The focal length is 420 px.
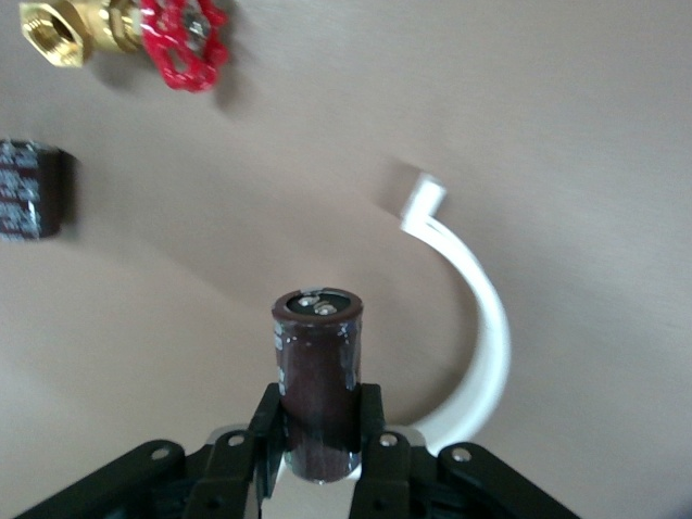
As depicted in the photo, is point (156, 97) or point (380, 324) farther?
point (380, 324)

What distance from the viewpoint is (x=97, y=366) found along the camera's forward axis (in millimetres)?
265

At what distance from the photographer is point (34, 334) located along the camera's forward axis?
26.1 cm

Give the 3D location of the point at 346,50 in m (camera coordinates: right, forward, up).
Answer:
(0.000, 0.196, 0.097)

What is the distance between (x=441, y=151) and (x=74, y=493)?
7.43 inches

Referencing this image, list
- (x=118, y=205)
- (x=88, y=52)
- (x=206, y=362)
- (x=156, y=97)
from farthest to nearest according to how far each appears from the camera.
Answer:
(x=206, y=362) > (x=118, y=205) > (x=156, y=97) > (x=88, y=52)

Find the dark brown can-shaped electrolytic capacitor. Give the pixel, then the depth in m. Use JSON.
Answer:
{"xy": [318, 391], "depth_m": 0.138}

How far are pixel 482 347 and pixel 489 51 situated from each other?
0.150 metres

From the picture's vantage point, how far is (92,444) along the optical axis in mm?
286

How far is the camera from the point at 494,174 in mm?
208

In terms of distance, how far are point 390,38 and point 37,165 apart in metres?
0.180

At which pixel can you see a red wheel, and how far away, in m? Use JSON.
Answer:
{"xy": [164, 45], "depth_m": 0.160}

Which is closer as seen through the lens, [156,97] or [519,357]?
[156,97]

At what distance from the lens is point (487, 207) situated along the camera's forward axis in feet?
0.701

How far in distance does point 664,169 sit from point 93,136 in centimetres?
28.6

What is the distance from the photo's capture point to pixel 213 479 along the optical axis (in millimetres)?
96

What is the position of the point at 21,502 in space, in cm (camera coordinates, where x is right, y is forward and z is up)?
(-23.9, 30.9, -17.9)

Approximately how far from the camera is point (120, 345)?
0.848ft

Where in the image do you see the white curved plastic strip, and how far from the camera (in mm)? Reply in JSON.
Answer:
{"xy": [494, 333], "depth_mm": 211}

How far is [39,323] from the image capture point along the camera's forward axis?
258mm
